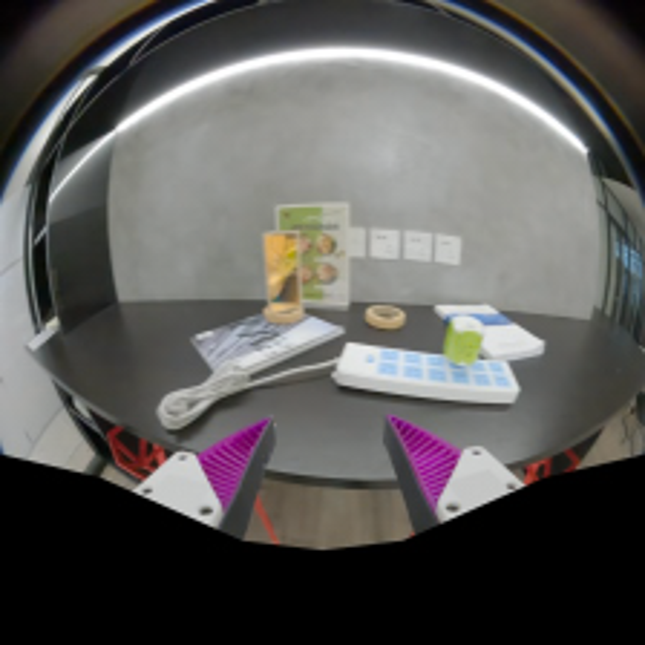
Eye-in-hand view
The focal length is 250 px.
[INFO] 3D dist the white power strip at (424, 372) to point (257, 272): 61.1 centimeters.
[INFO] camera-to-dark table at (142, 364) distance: 45.9 centimeters.
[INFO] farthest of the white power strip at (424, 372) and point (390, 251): Point (390, 251).
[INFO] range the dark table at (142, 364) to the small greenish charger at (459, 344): 63.9 centimeters.
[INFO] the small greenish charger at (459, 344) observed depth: 35.9 centimeters.
